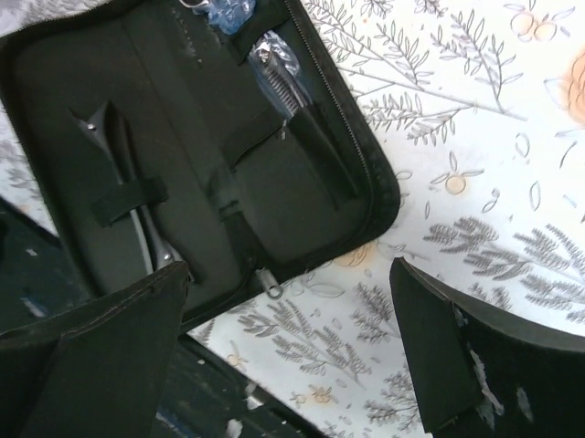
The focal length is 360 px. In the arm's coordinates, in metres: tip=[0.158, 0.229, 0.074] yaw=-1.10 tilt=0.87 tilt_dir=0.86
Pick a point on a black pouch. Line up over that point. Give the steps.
Black pouch: pixel (259, 198)
Going straight down, the gripper lands at: (333, 249)
Gap right in the picture: about -0.045 m
Gap up in the picture: about 0.028 m
Picture right, in the arm's axes = (cos(yaw), sin(yaw)) = (cos(-1.10), sin(-1.10)) = (0.454, -0.891)
Picture up, in the arm's axes = (-sin(yaw), cos(yaw)) = (0.891, 0.454)
Move = gap right * picture right + gap up * picture up = -0.045 * (0.454, -0.891) + 0.028 * (0.891, 0.454) = (0.005, 0.053) m
Goal = tip + move = (0.158, 0.229) + (0.005, 0.053) = (0.163, 0.282) m
Length of the move = sqrt(0.005^2 + 0.053^2) = 0.053 m
Already lined up (within 0.02 m)? 0.053 >= 0.02, so no
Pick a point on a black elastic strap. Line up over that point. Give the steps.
Black elastic strap: pixel (134, 193)
Going straight down, the gripper lands at: (333, 249)
Gap right in the picture: about -0.109 m
Gap up in the picture: about 0.031 m
Picture right, in the arm's axes = (cos(yaw), sin(yaw)) = (cos(-1.10), sin(-1.10)) = (0.454, -0.891)
Picture up, in the arm's axes = (-sin(yaw), cos(yaw)) = (0.891, 0.454)
Move = gap right * picture right + gap up * picture up = -0.109 * (0.454, -0.891) + 0.031 * (0.891, 0.454) = (-0.022, 0.111) m
Goal = tip + move = (0.158, 0.229) + (-0.022, 0.111) = (0.136, 0.340) m
Length of the move = sqrt((-0.022)^2 + 0.111^2) = 0.113 m
Already lined up (within 0.02 m)? 0.113 >= 0.02, so no
